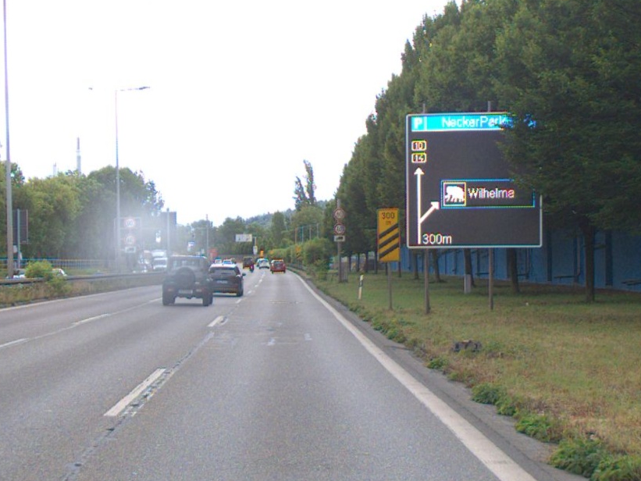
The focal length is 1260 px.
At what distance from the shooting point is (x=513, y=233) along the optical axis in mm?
34447

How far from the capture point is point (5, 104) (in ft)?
146

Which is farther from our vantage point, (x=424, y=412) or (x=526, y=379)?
(x=526, y=379)

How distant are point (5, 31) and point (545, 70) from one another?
2342 centimetres

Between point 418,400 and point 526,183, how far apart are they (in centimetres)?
1744

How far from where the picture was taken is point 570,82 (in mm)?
27174

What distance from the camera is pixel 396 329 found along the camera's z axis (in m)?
27.6

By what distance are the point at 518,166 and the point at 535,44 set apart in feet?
9.79

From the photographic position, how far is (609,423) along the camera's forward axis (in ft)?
35.9

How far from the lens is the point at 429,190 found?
34.8 meters

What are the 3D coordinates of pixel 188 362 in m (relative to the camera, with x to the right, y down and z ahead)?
(-2.04, 1.80, 19.48)

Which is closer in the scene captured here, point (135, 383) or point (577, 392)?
point (577, 392)

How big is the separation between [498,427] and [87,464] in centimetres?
423

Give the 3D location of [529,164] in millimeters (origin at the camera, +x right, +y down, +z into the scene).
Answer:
(5689, -1970, 34384)

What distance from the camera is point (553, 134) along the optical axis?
2789cm

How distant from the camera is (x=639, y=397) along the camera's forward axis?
1280 cm

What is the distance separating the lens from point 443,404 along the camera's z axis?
13929mm

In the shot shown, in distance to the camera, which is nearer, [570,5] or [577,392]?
[577,392]

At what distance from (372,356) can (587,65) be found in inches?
393

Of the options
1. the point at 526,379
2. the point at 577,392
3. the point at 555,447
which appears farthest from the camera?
the point at 526,379

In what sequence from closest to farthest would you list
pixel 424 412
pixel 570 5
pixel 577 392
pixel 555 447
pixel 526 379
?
pixel 555 447, pixel 424 412, pixel 577 392, pixel 526 379, pixel 570 5

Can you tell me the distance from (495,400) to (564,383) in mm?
961

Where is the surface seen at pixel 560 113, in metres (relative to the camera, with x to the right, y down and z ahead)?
(5.48, -2.75, 28.81)
